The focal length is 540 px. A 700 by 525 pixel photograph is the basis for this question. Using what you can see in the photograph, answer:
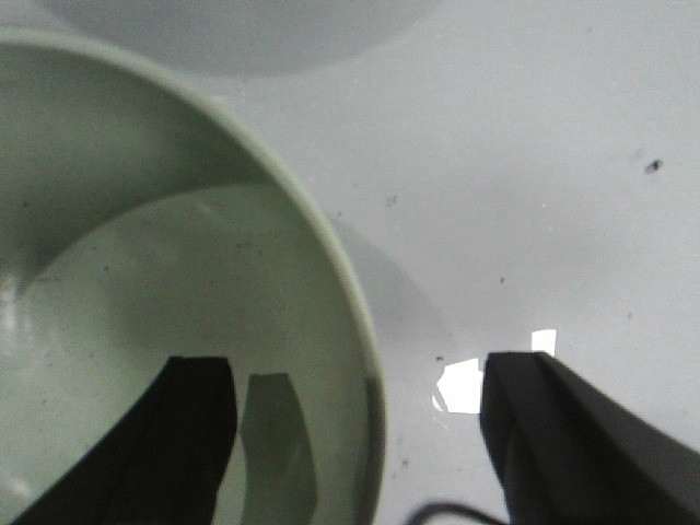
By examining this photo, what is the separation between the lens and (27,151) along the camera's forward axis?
0.131 metres

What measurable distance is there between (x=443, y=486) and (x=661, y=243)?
90mm

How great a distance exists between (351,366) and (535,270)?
0.056 m

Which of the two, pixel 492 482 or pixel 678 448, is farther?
pixel 492 482

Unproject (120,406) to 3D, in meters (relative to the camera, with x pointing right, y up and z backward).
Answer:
(-0.066, -0.046, -0.158)

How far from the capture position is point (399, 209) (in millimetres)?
146

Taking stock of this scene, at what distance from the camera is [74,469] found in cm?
7.9

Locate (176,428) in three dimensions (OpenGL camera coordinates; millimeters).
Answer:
(-28, -29, -89)

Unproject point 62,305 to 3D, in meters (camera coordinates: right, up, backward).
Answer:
(-0.080, -0.016, -0.154)

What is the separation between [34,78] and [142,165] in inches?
1.31

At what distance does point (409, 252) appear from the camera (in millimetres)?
148

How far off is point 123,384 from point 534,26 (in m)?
0.150

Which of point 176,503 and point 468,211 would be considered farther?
point 468,211

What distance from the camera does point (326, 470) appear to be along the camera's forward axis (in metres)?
0.154

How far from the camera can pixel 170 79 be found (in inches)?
5.63

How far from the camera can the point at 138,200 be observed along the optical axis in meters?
0.146

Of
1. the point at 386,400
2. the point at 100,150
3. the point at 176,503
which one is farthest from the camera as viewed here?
the point at 386,400

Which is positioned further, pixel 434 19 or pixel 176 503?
pixel 434 19

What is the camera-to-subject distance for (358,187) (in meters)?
0.146

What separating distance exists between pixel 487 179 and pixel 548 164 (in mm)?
16

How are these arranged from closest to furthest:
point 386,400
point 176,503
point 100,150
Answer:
point 176,503 < point 100,150 < point 386,400

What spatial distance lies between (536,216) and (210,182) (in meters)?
0.087

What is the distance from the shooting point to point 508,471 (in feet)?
0.308
